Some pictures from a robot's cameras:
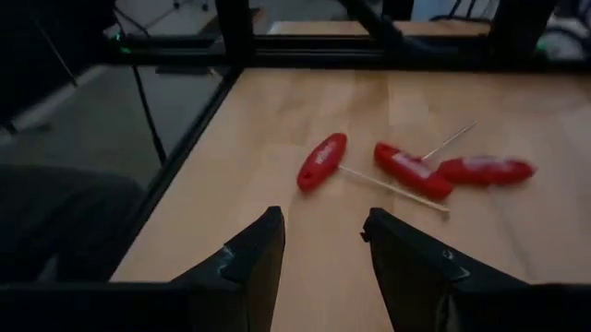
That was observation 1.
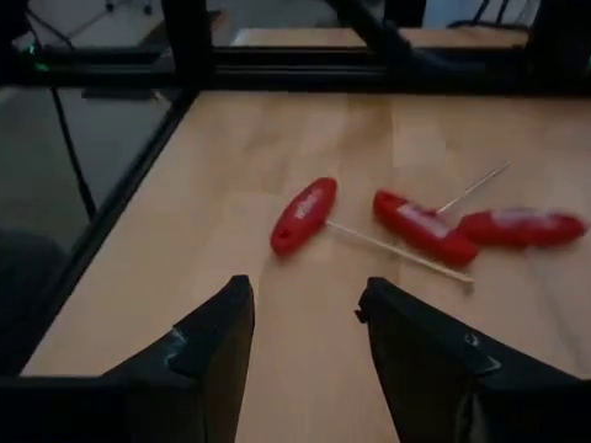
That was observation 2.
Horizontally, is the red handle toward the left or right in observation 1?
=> right
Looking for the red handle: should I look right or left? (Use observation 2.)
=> right
